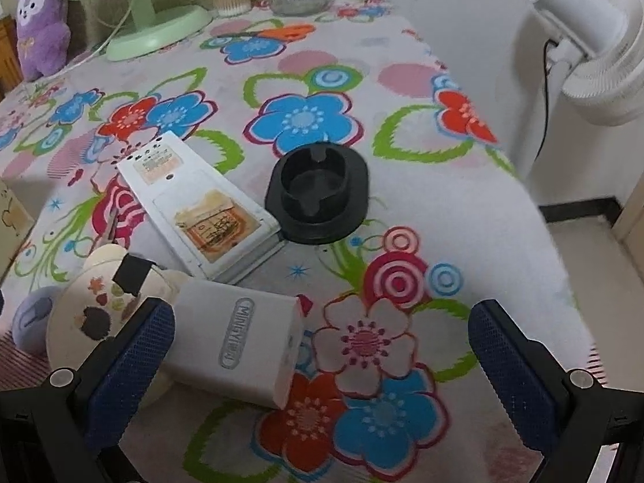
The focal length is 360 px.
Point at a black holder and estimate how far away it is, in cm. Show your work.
Location: (318, 187)
Endpoints: (266, 193), (367, 193)
Size in pixels = 367 − 266 = 101 px
Physical size ≈ 5.3 cm
Distance = focal length × physical size / size in pixels = 360 × 5.3 / 101 = 18.9 cm
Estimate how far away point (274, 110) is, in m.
0.258
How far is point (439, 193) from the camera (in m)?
0.184
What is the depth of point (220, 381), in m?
0.103
